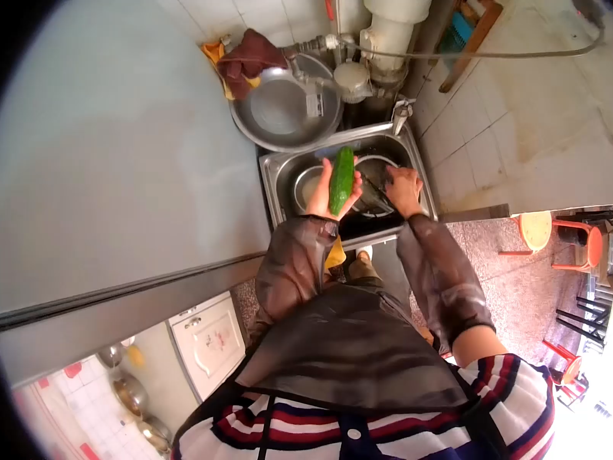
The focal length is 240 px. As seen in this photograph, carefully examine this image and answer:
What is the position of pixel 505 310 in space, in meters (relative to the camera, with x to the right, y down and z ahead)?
(1.400, 0.577, 1.158)

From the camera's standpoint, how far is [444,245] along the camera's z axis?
0.380 m

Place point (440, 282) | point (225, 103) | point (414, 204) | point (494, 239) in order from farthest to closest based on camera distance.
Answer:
point (494, 239) > point (225, 103) > point (414, 204) > point (440, 282)

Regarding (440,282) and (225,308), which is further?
(225,308)

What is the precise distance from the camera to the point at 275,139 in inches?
26.00

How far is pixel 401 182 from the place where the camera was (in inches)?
19.10

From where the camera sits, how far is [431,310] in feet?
1.087

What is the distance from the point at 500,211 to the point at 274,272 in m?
0.424

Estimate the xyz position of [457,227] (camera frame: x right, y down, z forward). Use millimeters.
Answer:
(922, -21, 1231)

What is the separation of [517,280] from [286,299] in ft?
5.604

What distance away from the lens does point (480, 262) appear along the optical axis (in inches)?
47.49

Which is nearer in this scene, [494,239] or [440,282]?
[440,282]

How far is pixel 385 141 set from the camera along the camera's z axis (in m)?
0.667

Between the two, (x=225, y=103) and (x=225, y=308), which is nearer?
(x=225, y=103)

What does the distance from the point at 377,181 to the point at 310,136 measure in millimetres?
264

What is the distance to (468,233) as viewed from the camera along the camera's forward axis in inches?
47.70

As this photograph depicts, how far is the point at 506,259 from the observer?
1.162 meters

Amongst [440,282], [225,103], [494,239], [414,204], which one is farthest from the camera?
[494,239]

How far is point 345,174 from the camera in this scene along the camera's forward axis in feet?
1.367

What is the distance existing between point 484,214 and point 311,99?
2.102ft

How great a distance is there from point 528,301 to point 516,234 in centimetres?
56.4

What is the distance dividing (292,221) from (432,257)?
0.839 feet

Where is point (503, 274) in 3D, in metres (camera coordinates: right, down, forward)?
(1.336, 0.301, 1.170)
